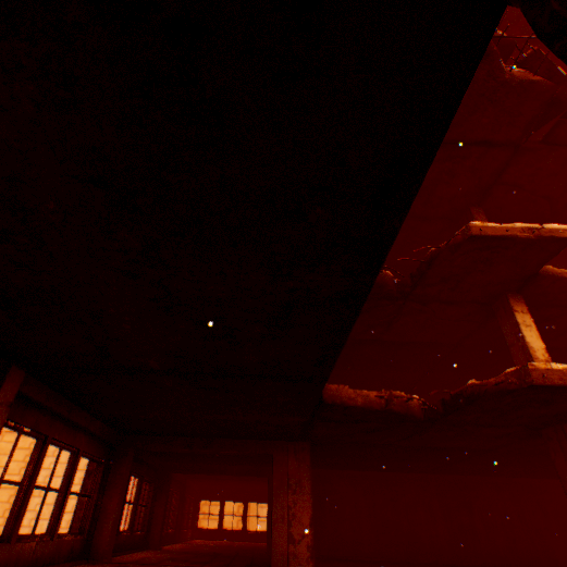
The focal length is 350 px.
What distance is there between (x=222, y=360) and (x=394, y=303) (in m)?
5.90

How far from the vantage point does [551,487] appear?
13.6 m

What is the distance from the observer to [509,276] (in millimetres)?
8426

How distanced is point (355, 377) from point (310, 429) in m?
6.10

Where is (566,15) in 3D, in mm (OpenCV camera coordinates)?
(507, -483, 665)

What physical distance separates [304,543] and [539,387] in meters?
5.98

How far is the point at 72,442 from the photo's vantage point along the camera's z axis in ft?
22.3

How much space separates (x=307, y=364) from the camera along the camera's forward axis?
4.81 meters

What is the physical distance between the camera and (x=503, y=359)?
1217cm

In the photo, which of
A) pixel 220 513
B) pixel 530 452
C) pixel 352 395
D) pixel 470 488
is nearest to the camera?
pixel 352 395

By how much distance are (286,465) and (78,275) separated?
763 centimetres

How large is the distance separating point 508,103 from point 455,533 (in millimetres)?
13454

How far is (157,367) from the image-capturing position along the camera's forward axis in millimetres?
4987

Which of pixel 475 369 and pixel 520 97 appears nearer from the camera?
pixel 520 97

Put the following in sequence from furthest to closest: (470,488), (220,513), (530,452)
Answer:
(220,513), (470,488), (530,452)

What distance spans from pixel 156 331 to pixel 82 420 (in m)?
4.53

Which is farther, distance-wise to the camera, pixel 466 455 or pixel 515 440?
pixel 466 455

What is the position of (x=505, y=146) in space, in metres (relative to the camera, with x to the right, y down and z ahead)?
(5.44, -3.38, 9.00)

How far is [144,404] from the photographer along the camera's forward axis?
660 centimetres

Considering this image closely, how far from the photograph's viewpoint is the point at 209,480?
18540 millimetres

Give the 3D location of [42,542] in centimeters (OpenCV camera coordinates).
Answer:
(-432, 464, 595)

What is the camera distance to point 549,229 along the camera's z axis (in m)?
7.40

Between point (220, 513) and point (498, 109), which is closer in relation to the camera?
point (498, 109)
